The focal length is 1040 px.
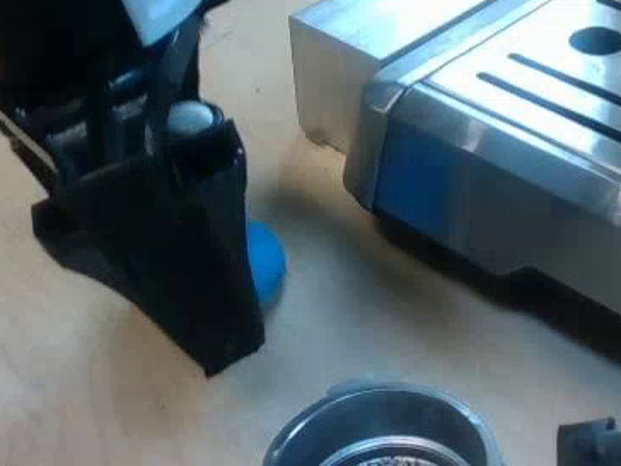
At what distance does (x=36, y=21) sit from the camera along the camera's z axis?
235 mm

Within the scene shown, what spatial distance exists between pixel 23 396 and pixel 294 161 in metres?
0.148

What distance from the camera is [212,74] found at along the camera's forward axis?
0.476m

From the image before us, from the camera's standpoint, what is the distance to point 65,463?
309mm

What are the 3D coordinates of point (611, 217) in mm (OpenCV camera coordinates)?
(83, -4, 295)

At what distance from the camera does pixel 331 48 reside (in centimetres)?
39.1

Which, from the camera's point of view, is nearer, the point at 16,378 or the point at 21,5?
the point at 21,5

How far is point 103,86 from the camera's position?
0.807 feet

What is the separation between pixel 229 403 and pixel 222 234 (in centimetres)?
7.9

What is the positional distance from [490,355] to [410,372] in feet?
0.085

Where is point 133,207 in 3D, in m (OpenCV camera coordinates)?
(-0.041, -0.006, 0.240)

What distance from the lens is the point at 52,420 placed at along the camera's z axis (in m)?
0.322

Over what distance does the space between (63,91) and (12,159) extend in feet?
0.655

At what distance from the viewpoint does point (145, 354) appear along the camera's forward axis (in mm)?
341

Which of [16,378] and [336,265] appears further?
[336,265]

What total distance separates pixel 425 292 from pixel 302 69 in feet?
0.365

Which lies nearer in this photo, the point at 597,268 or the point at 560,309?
the point at 597,268

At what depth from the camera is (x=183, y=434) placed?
0.314 m

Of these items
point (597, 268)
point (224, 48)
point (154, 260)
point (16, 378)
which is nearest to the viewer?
point (154, 260)

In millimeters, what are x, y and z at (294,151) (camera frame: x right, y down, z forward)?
(-7, -33, 424)

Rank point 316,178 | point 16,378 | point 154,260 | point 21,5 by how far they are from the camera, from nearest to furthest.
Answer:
1. point 21,5
2. point 154,260
3. point 16,378
4. point 316,178

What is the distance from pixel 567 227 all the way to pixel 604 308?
0.026 metres

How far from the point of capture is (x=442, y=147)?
33.2 centimetres
